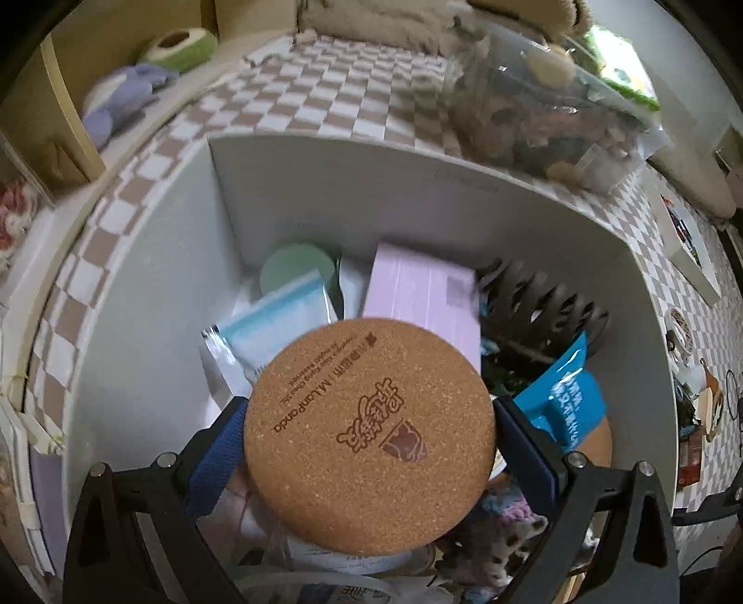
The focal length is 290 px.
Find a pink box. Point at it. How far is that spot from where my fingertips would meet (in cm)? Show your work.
Where the fingertips would meet: pixel (368, 392), depth ≈ 13.1 cm
Pink box: pixel (423, 298), depth ≈ 14.7 cm
Forward = object depth - fingertip depth = 14.7 - 13.1 = 1.6 cm
Right of the fingertips ≈ 2.9 cm
Down from the fingertips ≈ -4.5 cm
Distance = √(forward² + right² + down²) = √(1.6² + 2.9² + (-4.5)²) = 5.6 cm
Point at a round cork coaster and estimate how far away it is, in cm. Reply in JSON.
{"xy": [369, 432], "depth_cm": 9.1}
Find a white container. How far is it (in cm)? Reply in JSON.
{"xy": [153, 325], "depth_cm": 8.9}
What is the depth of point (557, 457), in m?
0.064
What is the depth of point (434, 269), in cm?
15.8
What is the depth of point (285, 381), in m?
0.105
